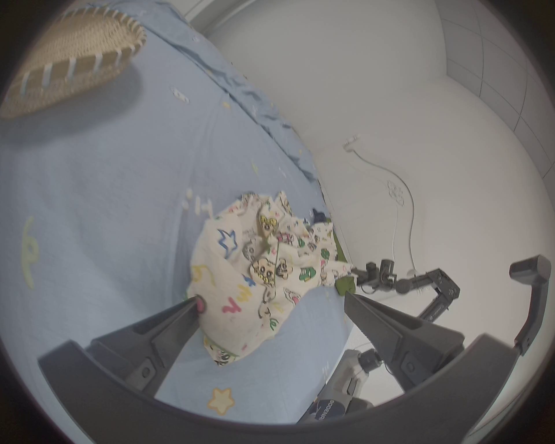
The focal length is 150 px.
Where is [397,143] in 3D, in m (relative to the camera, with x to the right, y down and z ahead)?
(1.054, -0.694, 1.002)

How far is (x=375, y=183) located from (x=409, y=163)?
1.120ft

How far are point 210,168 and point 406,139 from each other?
5.200 feet

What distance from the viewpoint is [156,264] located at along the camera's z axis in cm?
11.7

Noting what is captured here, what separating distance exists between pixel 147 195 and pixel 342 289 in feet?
2.223

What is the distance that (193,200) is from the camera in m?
0.183

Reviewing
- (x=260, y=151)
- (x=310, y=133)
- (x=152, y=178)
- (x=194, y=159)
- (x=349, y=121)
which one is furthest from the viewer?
(x=310, y=133)

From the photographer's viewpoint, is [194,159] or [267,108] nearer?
[194,159]

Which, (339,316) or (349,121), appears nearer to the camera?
(339,316)

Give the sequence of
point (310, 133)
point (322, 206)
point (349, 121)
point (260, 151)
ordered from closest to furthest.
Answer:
point (260, 151), point (322, 206), point (349, 121), point (310, 133)

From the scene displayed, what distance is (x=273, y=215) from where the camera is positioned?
256 mm

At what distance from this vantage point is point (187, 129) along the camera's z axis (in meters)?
0.211

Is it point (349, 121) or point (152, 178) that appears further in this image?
point (349, 121)

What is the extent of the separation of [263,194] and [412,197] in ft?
3.703

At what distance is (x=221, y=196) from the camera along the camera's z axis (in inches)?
9.18

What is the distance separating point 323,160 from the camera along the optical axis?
1.401 meters

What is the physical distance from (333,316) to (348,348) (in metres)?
0.250

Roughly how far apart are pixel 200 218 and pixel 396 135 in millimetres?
1650

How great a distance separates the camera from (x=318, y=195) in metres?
1.069

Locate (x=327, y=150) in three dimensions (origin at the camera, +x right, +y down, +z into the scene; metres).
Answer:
(0.521, -0.739, 1.412)

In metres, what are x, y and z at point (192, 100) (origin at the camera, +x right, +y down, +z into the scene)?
(-0.187, -0.269, 0.246)

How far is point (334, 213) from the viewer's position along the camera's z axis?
3.882ft

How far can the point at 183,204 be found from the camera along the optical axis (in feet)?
0.551
